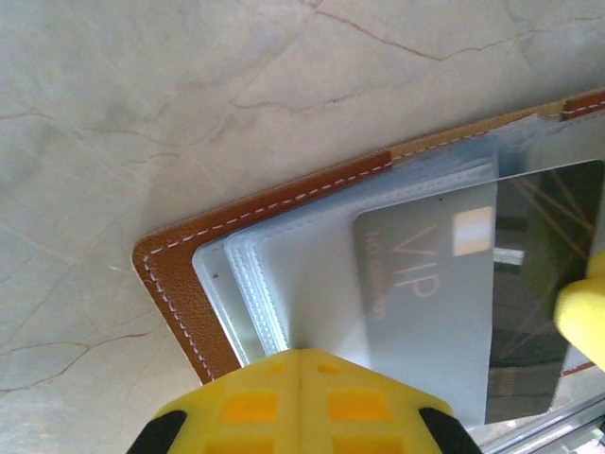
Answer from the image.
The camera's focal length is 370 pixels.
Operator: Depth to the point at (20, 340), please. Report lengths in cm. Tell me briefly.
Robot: The camera sees the point at (20, 340) at a depth of 7.4 cm.
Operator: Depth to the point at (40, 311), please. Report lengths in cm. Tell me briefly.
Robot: The camera sees the point at (40, 311) at a depth of 7.3 cm.
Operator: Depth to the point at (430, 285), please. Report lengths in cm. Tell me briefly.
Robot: The camera sees the point at (430, 285) at a depth of 9.0 cm.
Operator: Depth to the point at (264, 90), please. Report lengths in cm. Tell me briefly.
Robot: The camera sees the point at (264, 90) at a depth of 6.7 cm.
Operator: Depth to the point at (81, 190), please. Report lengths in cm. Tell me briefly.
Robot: The camera sees the point at (81, 190) at a depth of 6.4 cm.
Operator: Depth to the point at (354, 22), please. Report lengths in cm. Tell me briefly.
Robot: The camera sees the point at (354, 22) at a depth of 6.7 cm.
